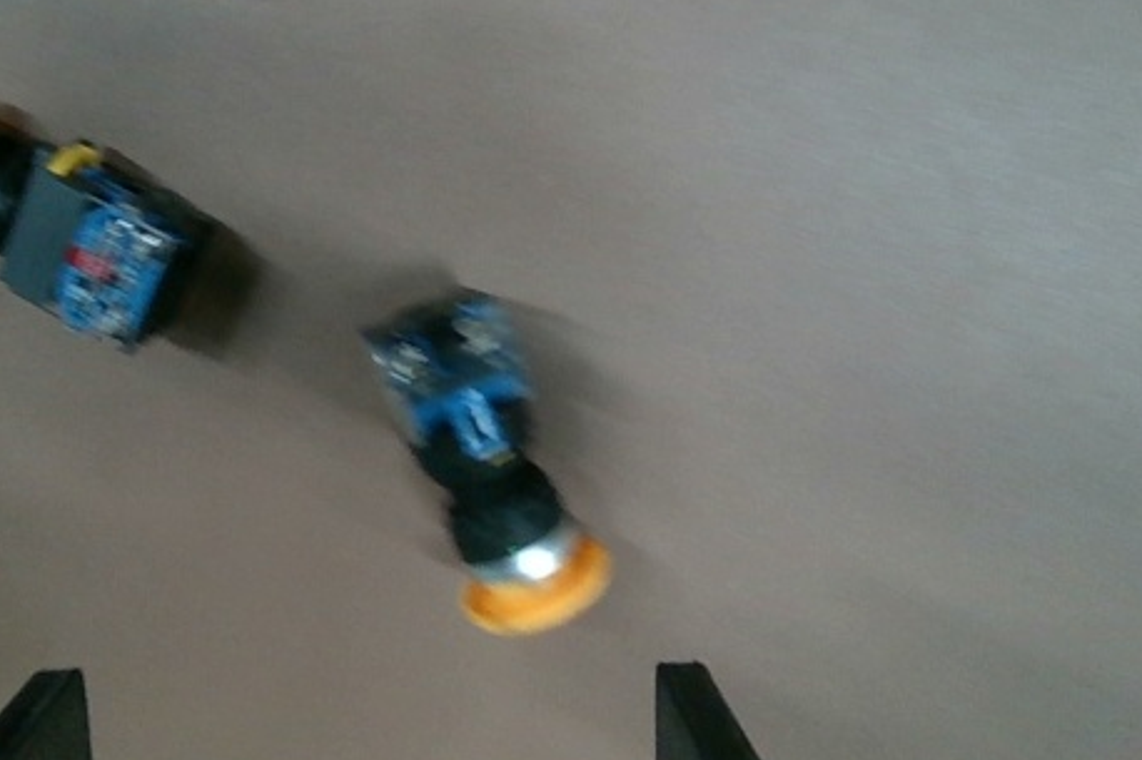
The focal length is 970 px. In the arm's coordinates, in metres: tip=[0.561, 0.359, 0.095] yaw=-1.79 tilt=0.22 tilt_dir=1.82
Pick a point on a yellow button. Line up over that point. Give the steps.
Yellow button: at (487, 454)
Going straight down, the gripper lands at: (447, 521)
Gap right in the image ≈ 0.010 m
Gap up in the image ≈ 0.020 m
Image right, in the arm's axes = (cos(yaw), sin(yaw)) = (cos(-1.79), sin(-1.79)) = (-0.217, -0.976)
Image up, in the arm's axes = (-sin(yaw), cos(yaw)) = (0.976, -0.217)
Move = gap right × image right + gap up × image up = 0.010 × (-0.217, -0.976) + 0.020 × (0.976, -0.217) = (0.017, -0.014) m
New position = tip + move = (0.561, 0.359) + (0.017, -0.014) = (0.578, 0.345) m
Length of the move = √(0.017² + (-0.014)²) = 0.022 m
Lined up before moving (within 0.02 m)? 0.022 ≥ 0.02, so no
